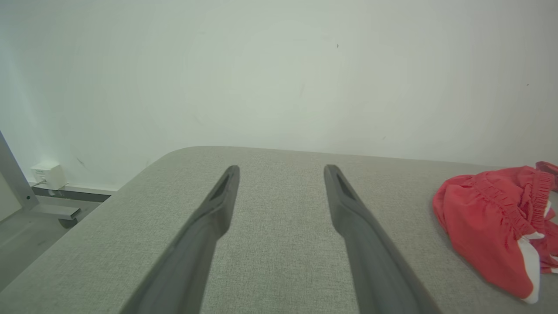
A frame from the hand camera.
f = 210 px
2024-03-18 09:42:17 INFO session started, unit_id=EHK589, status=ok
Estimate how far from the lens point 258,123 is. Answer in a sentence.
The distance from the camera to point 258,123 is 66.0 centimetres.
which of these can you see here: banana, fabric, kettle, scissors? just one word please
fabric
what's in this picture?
a robot gripper's two dark fingers reach over a plain greyish surface by a white wall, with some bunched-up red and white fabric off to the right.
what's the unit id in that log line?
it's EHK589
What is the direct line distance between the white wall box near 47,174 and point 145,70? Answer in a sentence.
The white wall box near 47,174 and point 145,70 sit about 59.7 centimetres from each other.
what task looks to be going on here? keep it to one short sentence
it's hard to be sure, but it may be about handling or folding cloth.
